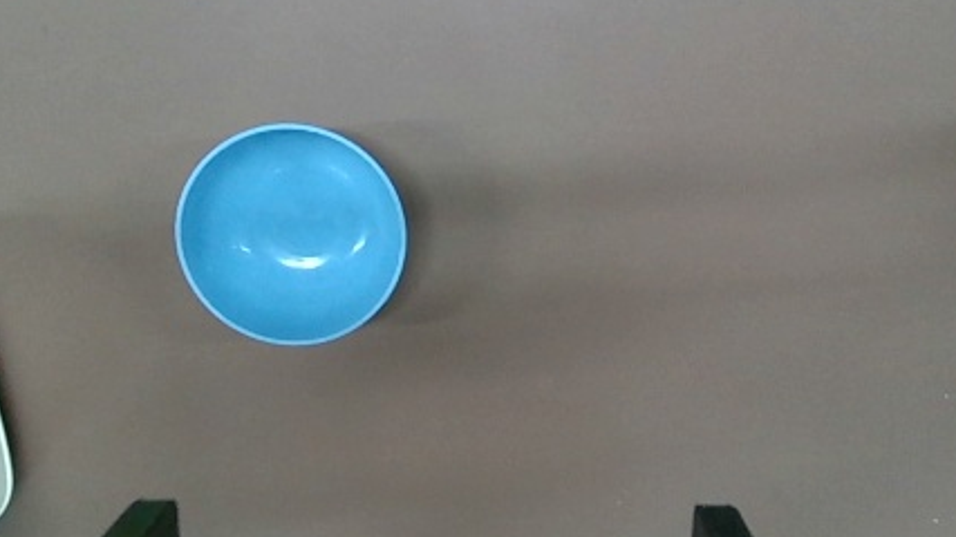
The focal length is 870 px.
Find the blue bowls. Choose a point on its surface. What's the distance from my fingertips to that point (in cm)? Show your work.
Where the fingertips would meet: at (440, 523), depth ≈ 16.4 cm
Blue bowls: at (292, 236), depth ≈ 55.0 cm
Ahead = object depth − fingertip depth = 55.0 − 16.4 = 38.6 cm
Right of the fingertips ≈ -11.8 cm
Down from the fingertips ≈ -3.7 cm
Straight-line distance = √(ahead² + right² + down²) = √(38.6² + (-11.8)² + (-3.7)²) = 40.5 cm
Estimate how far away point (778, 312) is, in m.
0.589
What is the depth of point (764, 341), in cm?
59.4
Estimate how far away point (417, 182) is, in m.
0.561
